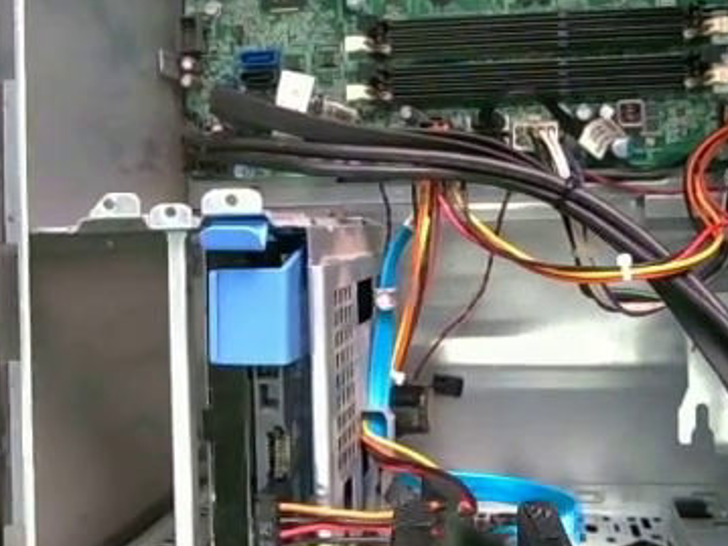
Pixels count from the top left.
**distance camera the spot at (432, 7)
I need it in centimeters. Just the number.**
34.4

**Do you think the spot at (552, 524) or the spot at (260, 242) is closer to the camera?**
spot at (552, 524)

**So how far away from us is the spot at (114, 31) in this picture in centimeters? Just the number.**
31.7

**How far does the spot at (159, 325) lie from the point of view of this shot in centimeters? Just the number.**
35.9

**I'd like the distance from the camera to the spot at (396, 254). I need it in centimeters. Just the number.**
30.2

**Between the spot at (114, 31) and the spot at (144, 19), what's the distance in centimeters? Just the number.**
2.6

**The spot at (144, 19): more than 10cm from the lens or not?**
yep

